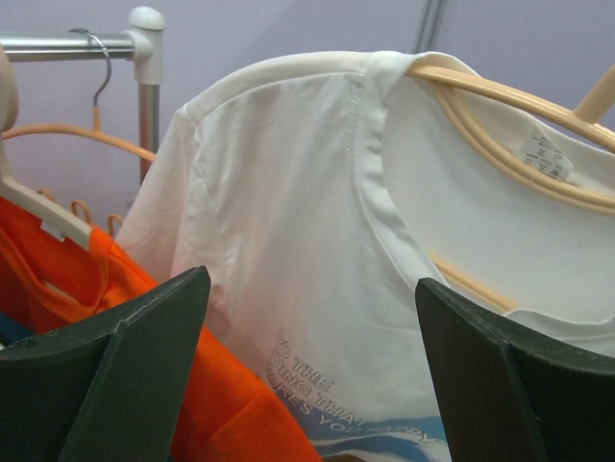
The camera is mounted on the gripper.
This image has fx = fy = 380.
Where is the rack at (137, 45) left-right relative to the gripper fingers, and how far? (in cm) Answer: 16.0 left
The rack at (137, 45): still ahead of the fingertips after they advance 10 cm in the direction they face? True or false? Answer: True
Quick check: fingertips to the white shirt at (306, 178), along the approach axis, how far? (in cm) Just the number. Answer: 8.6
